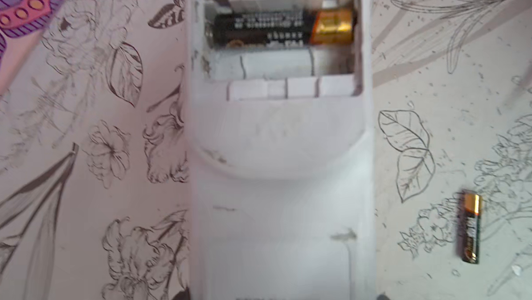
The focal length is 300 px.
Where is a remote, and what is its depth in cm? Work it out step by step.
Position in the image: (277, 204)
Edges: (190, 187), (374, 184)
Apparent size = √((374 − 190)² + (187 − 184)²) = 184 px
Real size ≈ 5.3 cm
Depth = focal length × real size ÷ apparent size = 300 × 5.3 ÷ 184 = 8.6 cm
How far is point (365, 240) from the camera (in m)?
0.084
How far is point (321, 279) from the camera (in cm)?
8.3
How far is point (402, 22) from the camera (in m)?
0.239
